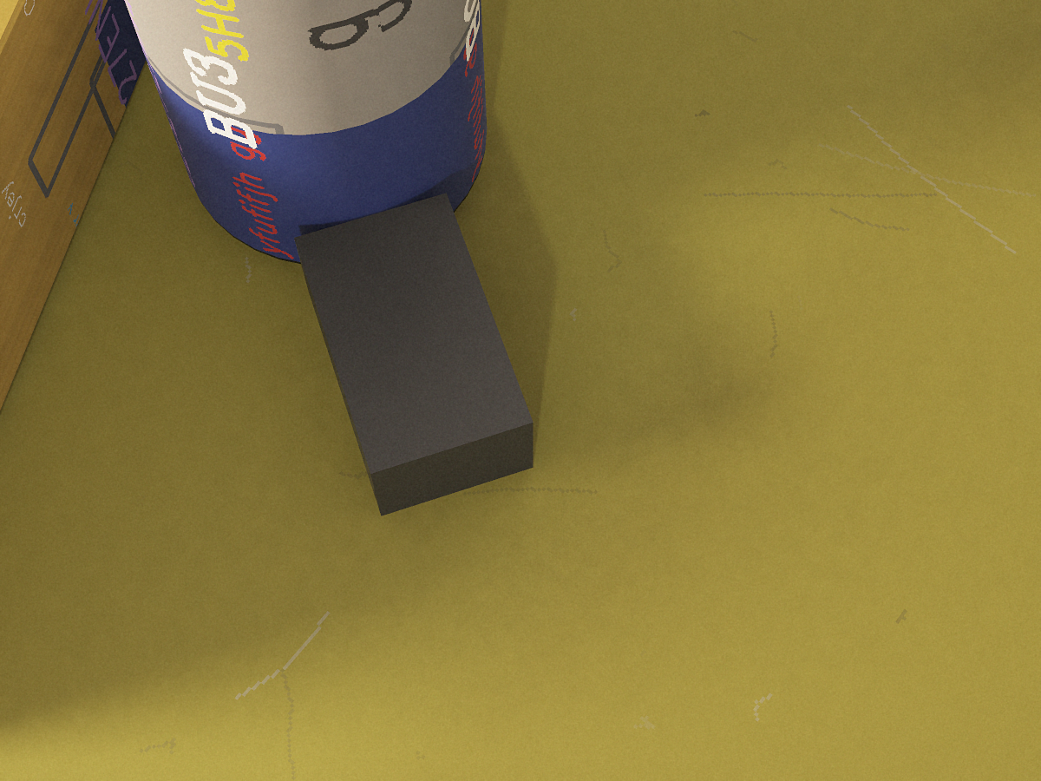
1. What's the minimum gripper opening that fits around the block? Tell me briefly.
Around 32 millimeters across.
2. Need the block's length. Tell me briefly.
Maybe 58 millimeters.
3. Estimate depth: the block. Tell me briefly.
Approximately 299 millimeters.
